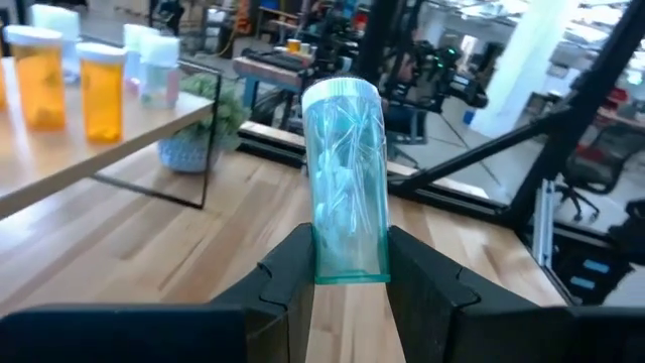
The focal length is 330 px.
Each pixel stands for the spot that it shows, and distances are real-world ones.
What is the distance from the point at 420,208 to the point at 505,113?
406.6cm

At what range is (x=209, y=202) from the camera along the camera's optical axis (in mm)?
455

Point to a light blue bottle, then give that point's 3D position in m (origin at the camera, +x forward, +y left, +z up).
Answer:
(346, 182), at (0.104, -0.007, 0.001)

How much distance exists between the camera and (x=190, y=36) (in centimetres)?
487.7

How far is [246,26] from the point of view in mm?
4457

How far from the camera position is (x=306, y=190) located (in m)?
0.56

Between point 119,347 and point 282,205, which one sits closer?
point 119,347

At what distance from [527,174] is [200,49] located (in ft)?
17.53

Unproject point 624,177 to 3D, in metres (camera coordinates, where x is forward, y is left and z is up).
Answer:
(3.437, -3.188, 0.068)

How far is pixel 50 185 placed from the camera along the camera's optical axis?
0.597 feet

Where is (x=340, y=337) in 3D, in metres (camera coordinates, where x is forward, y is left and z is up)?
(0.312, -0.015, -0.147)

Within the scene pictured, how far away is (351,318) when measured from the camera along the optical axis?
335 millimetres

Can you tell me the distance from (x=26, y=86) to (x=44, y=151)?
0.05 metres

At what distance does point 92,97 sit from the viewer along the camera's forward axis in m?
0.21

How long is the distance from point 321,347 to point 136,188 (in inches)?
12.76

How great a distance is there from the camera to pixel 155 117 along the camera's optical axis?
0.29m

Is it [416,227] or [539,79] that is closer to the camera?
[416,227]
